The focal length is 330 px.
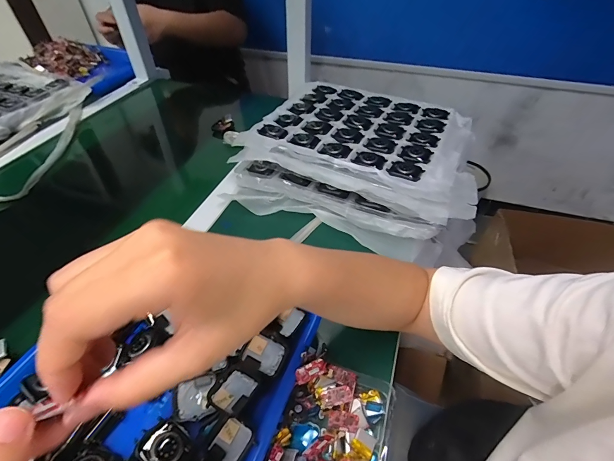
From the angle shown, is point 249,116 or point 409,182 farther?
point 249,116

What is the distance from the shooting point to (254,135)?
0.510m

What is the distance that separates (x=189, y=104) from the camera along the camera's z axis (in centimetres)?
121.2

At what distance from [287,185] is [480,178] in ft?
2.726

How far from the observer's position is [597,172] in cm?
98.4

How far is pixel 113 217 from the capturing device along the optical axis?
1.982 m

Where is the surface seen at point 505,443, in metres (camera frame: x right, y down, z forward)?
(0.182, 0.195, 0.300)

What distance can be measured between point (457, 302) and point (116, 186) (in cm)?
190.5

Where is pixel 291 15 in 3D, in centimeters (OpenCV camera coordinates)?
(-2.8, -40.1, 60.8)

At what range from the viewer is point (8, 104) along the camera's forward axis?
2.158ft

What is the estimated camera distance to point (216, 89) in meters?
1.154

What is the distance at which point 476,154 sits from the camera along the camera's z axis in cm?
103.4

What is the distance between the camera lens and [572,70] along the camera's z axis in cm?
70.7

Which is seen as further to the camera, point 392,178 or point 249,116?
point 249,116

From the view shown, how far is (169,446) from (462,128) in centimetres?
55.4

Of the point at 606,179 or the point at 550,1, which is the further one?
the point at 606,179

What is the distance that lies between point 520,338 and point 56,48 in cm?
117.5

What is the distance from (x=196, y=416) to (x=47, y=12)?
66.92 inches

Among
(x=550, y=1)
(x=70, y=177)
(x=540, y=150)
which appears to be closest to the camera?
(x=550, y=1)

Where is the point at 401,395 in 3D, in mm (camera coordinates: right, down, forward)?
(150, 262, 519)

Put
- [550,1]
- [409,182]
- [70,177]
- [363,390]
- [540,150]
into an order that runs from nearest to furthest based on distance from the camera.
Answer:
1. [363,390]
2. [409,182]
3. [550,1]
4. [540,150]
5. [70,177]

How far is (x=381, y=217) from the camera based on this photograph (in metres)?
0.450

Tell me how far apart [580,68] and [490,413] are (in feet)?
2.427
